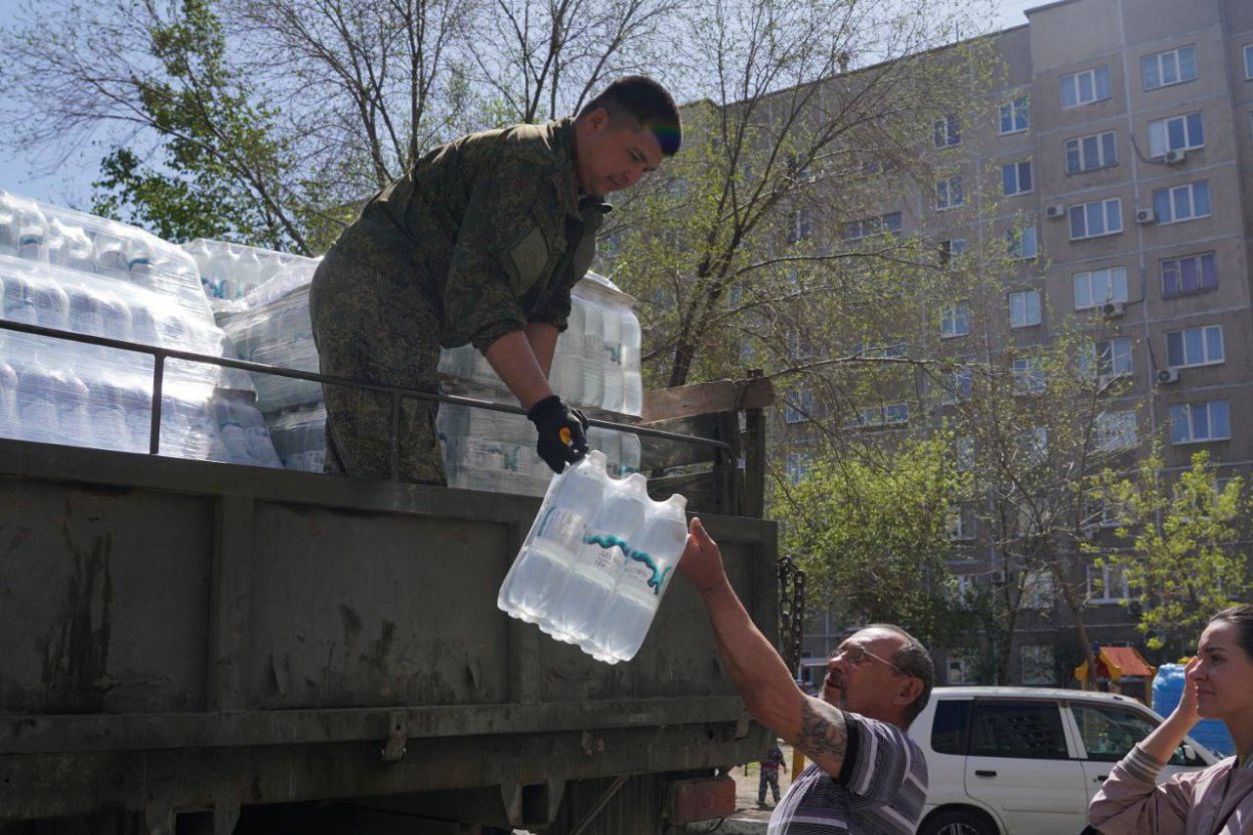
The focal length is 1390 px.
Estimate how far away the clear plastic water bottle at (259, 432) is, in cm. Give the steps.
Edge pixels: (243, 403), (268, 467)
Actual size ≈ 24.2 cm
Size in pixels = √((268 - 243)² + (467 - 403)²) = 69 px
Distance from the camera = focal length · actual size / size in pixels = 1390 · 24.2 / 69 = 487.5 cm
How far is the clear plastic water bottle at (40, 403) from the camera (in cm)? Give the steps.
Edge pixels: (33, 364), (40, 441)
Actual size ≈ 23.4 cm
Size in pixels = √((40 - 33)² + (441 - 364)²) = 77 px
Distance from the camera = focal length · actual size / size in pixels = 1390 · 23.4 / 77 = 422.4 cm
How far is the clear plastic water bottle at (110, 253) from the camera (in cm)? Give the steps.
Edge pixels: (110, 232), (110, 276)
Actual size ≈ 16.0 cm
Size in pixels = 276 - 232 = 44 px
Distance from the camera = focal length · actual size / size in pixels = 1390 · 16.0 / 44 = 505.5 cm
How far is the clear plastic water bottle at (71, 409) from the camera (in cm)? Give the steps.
Edge pixels: (70, 373), (75, 445)
Actual size ≈ 22.0 cm
Size in pixels = √((75 - 70)² + (445 - 373)²) = 72 px
Distance from the camera = focal length · actual size / size in pixels = 1390 · 22.0 / 72 = 424.7 cm
